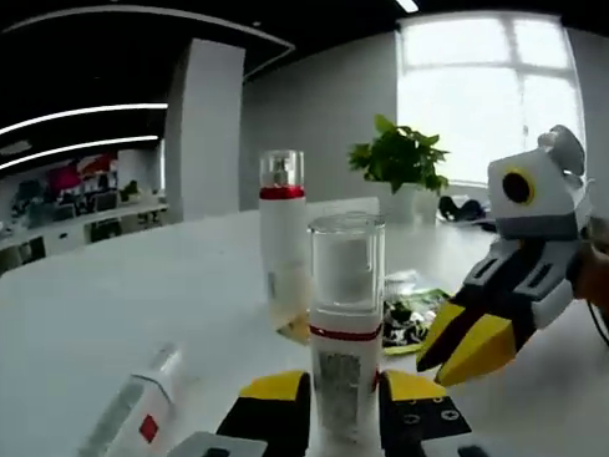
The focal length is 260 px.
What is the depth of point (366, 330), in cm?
9.3
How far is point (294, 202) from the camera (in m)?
0.254
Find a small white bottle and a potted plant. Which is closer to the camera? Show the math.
Small white bottle: pixel (346, 311), depth ≈ 9.2 cm
Potted plant: pixel (402, 156), depth ≈ 85.0 cm
Comparison: 9.2 < 85.0
Answer: small white bottle
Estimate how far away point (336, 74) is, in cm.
245.6
